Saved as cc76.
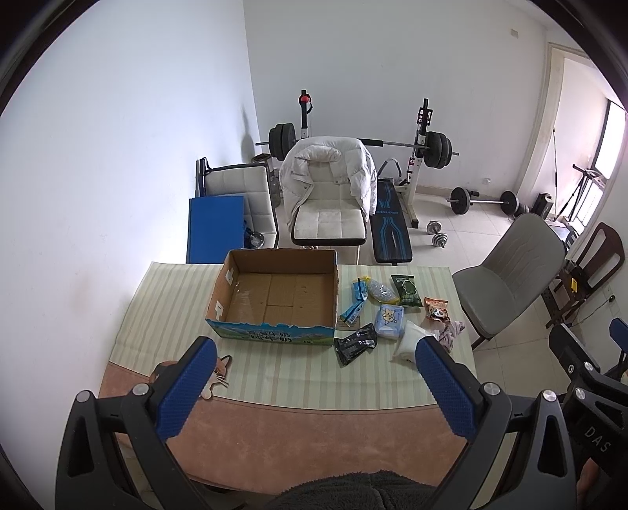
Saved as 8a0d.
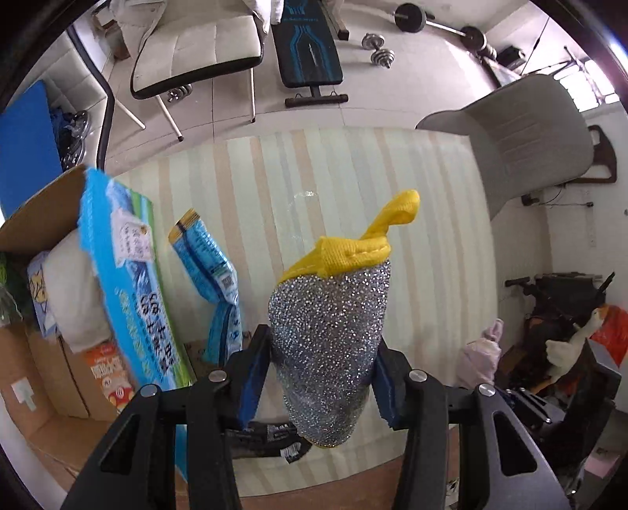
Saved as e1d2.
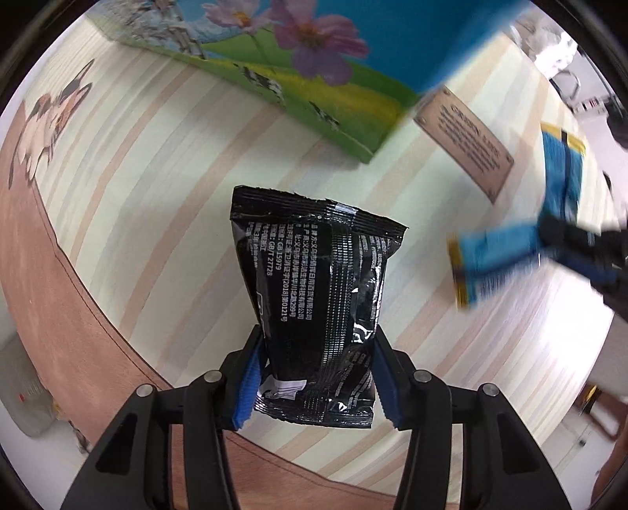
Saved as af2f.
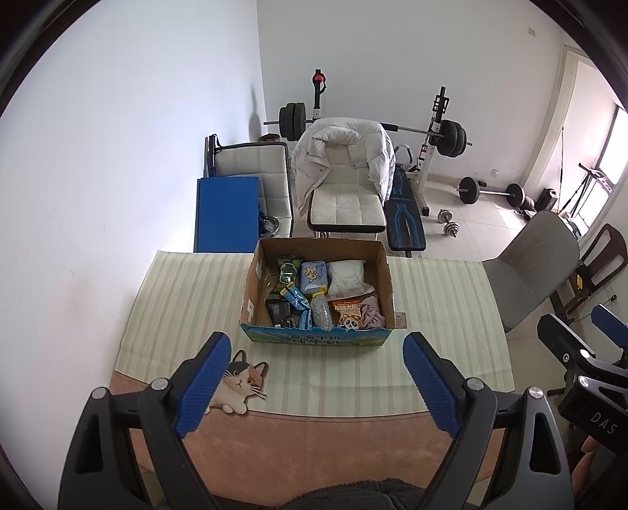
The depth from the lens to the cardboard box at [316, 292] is 59.9 cm.
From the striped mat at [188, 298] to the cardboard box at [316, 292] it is 37.6 cm.
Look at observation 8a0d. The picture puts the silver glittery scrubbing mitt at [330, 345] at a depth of 8.3 cm.
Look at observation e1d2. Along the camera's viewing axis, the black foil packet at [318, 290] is 8.6 cm out.
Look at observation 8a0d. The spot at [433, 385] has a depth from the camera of 7.2 cm.
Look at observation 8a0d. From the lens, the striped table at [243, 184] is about 21.8 cm away.
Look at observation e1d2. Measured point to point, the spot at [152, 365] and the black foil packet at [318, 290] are 14.5 cm apart.
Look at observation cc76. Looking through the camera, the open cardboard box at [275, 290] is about 72.9 cm away.
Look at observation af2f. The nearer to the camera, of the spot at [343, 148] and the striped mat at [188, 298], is the striped mat at [188, 298].
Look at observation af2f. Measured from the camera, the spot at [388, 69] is 140.7 cm away.
